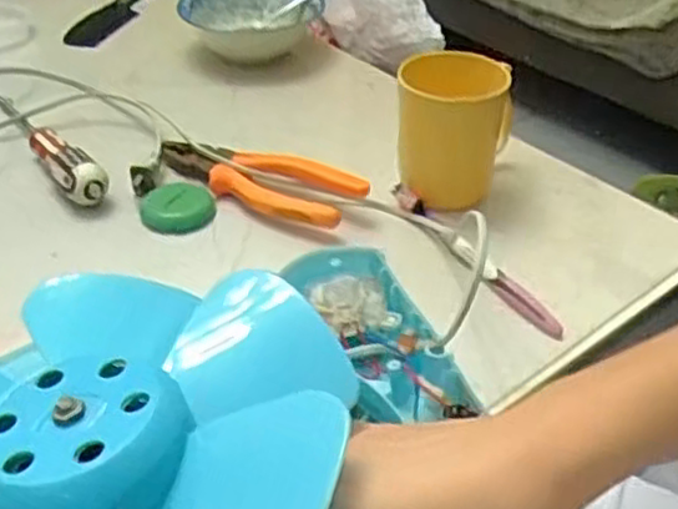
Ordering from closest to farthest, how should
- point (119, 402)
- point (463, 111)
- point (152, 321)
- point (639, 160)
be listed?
point (119, 402) < point (152, 321) < point (463, 111) < point (639, 160)

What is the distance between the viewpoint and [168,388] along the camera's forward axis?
34.3 centimetres

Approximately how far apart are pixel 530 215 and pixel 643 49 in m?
0.856

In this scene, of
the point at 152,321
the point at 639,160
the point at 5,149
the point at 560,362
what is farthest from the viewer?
the point at 639,160

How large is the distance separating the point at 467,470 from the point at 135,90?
0.643 metres

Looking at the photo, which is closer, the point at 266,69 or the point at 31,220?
the point at 31,220

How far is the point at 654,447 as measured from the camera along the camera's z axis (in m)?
0.302

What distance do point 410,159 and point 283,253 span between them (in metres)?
0.126

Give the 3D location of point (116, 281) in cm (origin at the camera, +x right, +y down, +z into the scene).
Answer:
(-11.2, 1.4, 42.5)

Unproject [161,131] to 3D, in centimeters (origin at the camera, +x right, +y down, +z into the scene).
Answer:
(-15.8, -10.9, 74.8)

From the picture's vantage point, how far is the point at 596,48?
145.5cm

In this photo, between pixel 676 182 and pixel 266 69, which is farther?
pixel 676 182

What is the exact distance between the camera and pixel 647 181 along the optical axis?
137.6cm

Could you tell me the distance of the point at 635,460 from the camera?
0.986 feet

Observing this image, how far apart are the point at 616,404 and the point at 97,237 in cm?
45.5

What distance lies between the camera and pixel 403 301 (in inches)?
19.43

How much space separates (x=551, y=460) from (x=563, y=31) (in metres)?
1.308

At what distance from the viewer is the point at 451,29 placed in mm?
1705

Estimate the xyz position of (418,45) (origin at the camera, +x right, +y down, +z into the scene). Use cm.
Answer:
(10.0, -26.4, 106.2)

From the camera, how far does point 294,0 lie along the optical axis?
0.931m

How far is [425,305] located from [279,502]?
33.8cm

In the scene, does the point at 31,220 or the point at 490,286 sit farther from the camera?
the point at 31,220

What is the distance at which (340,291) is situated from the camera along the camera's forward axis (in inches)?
19.88
